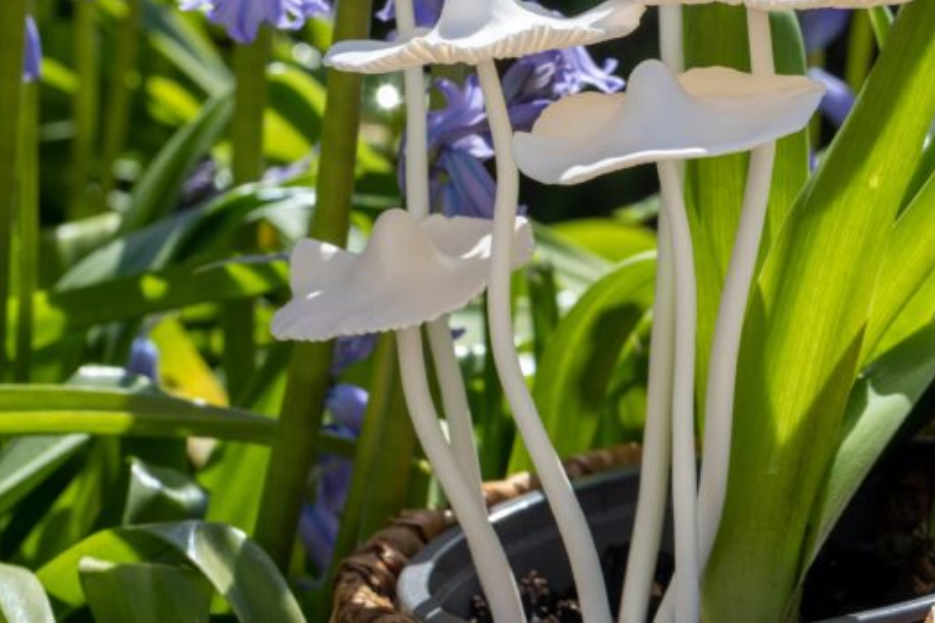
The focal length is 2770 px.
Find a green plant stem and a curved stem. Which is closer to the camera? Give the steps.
Green plant stem: at (321, 226), depth: about 47.4 cm
Curved stem: at (735, 307), depth: about 40.1 cm
Compare the depths: 40.1 < 47.4
Closer: curved stem
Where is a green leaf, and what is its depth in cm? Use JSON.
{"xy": [887, 407], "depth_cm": 44.7}
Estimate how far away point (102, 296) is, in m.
0.560
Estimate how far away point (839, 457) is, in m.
0.441
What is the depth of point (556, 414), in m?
0.517
